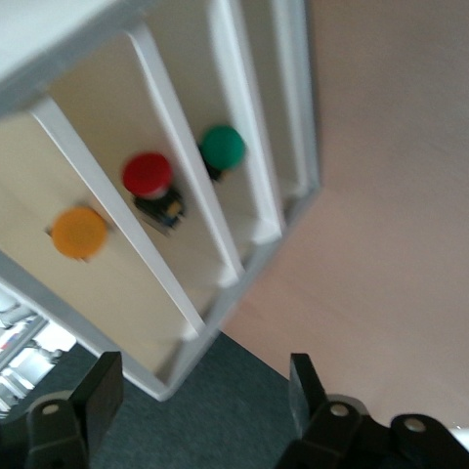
<question>Please work out how wide the red button at pixel (x=146, y=173) is.
1. 21 mm
2. 74 mm
3. 39 mm
4. 140 mm</question>
<answer>3.</answer>
<question>In this picture, how far from the camera is the red button at pixel (x=146, y=173)?
1. 292 mm
2. 1219 mm
3. 757 mm
4. 470 mm</question>
<answer>1.</answer>
